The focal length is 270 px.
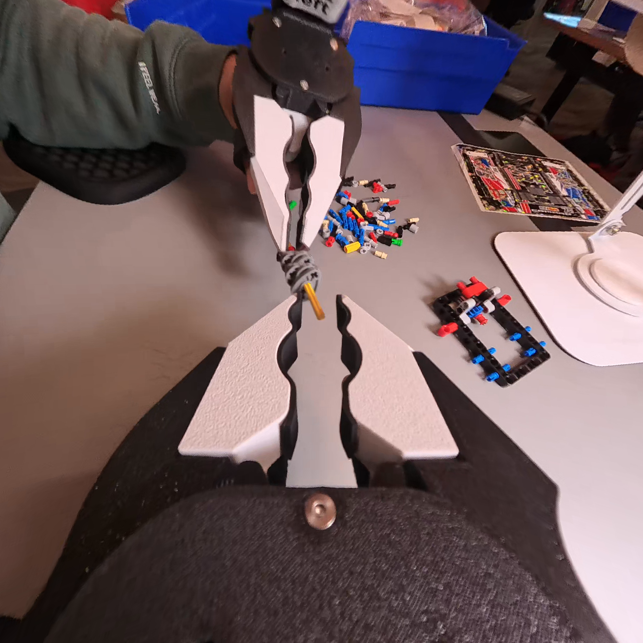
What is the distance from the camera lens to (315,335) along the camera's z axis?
0.22m

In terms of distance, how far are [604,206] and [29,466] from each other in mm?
656

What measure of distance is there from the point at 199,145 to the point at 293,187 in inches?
5.42

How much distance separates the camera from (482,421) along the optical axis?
0.07 m

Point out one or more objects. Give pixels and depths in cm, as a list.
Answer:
- black frame sub-assembly (488, 336): 23.8 cm

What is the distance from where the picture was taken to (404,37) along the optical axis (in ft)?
1.30

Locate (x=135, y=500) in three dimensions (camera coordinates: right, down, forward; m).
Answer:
(-0.037, 0.036, 0.054)

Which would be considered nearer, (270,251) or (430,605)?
(430,605)

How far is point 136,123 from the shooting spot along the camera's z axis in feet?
0.86

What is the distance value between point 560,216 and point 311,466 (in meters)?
0.43

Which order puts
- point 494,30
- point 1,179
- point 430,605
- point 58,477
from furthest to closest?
1. point 494,30
2. point 1,179
3. point 58,477
4. point 430,605

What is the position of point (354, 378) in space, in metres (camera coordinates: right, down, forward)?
(0.010, 0.018, 0.083)

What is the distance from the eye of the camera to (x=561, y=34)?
145.5 cm

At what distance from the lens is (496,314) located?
24.7 cm

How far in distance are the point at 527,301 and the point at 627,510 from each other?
0.552ft

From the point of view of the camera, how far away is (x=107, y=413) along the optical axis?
17.2 centimetres

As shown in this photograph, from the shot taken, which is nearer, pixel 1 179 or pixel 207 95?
pixel 207 95

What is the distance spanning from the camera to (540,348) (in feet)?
0.74
